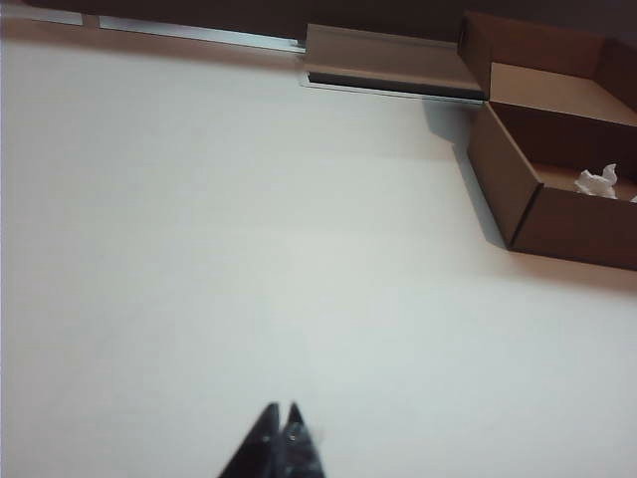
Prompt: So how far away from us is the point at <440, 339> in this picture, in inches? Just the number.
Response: 11.2

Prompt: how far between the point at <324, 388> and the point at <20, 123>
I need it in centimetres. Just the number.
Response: 38.8

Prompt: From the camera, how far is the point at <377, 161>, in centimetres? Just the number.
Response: 47.2

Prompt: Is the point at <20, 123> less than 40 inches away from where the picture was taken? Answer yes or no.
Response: yes

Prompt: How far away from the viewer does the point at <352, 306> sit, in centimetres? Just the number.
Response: 29.7

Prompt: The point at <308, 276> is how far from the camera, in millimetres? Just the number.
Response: 314

